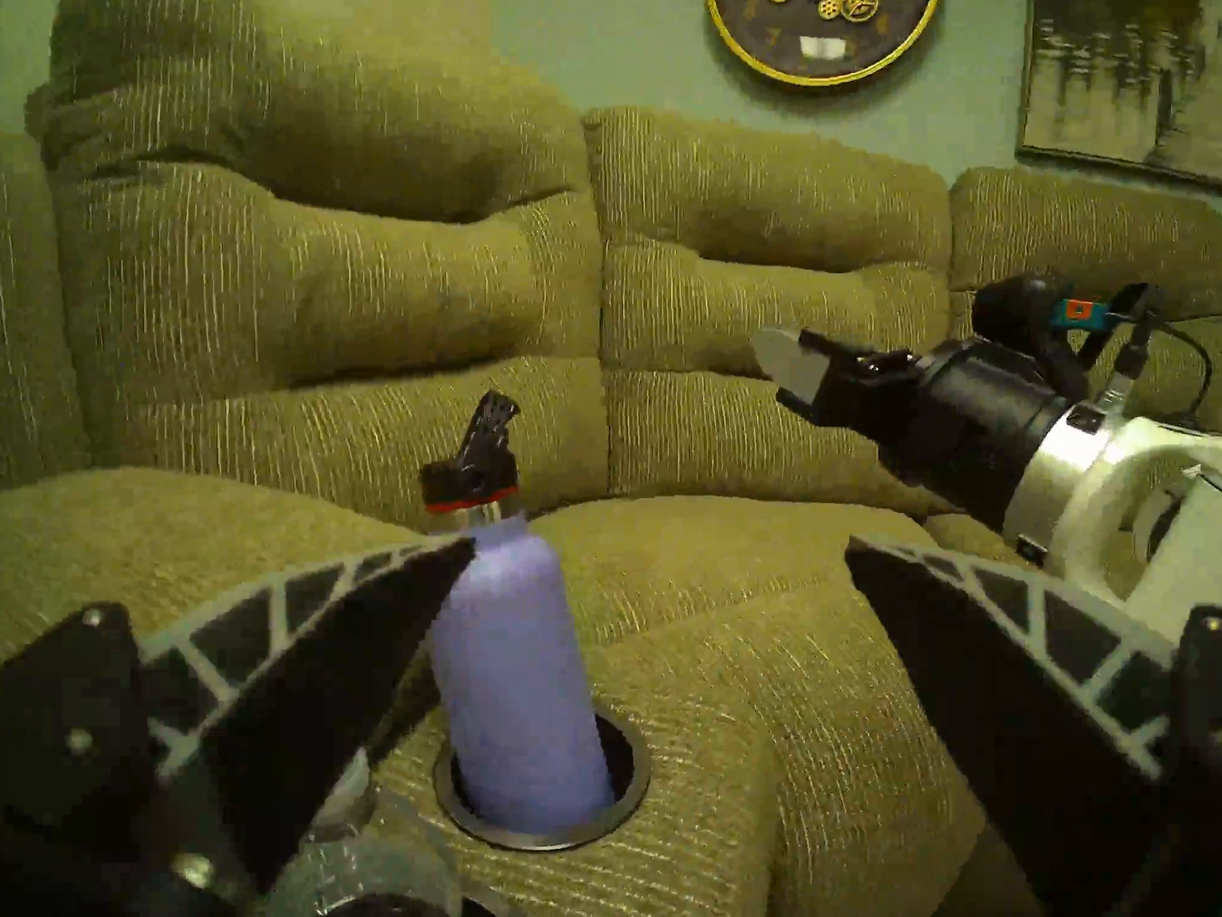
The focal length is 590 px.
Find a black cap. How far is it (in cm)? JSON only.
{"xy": [483, 472], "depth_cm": 27.4}
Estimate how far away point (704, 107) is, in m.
1.552
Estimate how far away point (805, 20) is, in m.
1.408
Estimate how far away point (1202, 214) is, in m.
0.979
